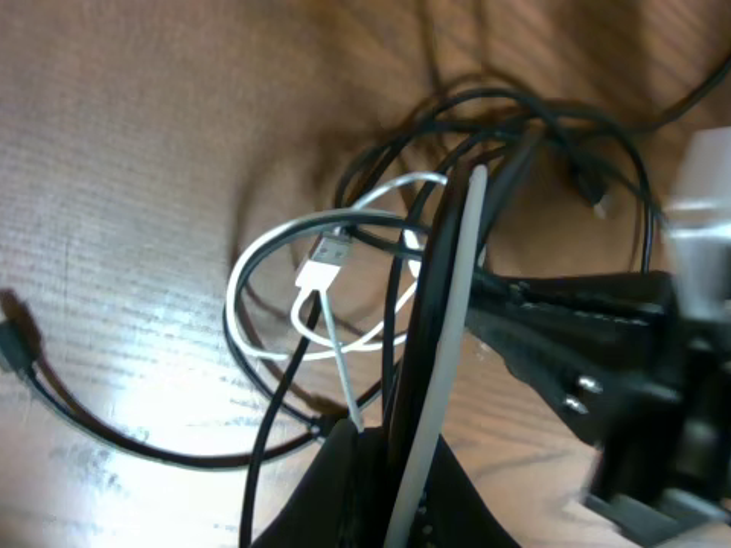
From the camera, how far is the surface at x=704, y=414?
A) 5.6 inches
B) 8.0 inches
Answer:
A
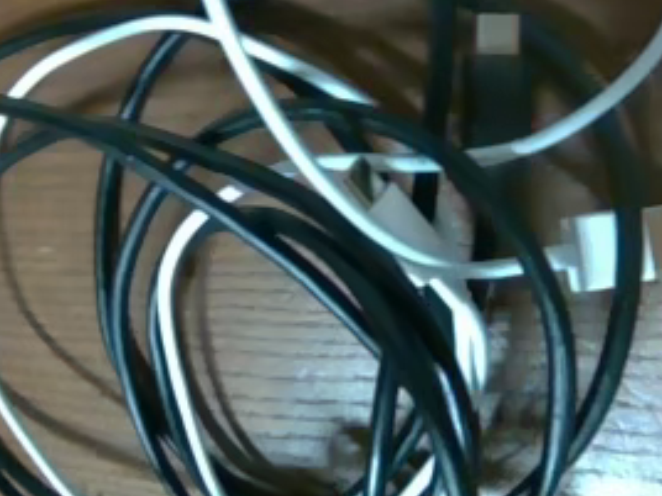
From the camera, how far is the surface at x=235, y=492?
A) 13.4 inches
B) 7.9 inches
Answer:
B
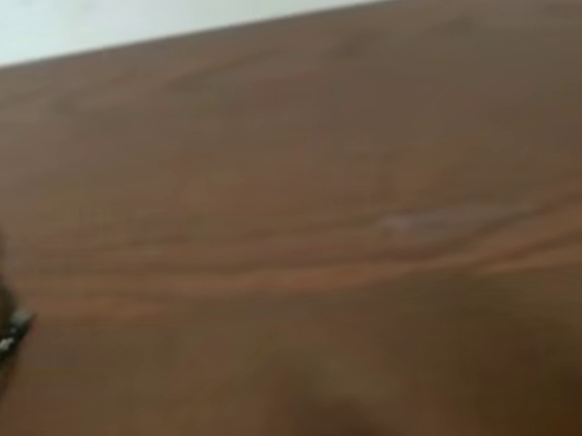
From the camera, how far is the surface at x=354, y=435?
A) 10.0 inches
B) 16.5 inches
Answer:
A
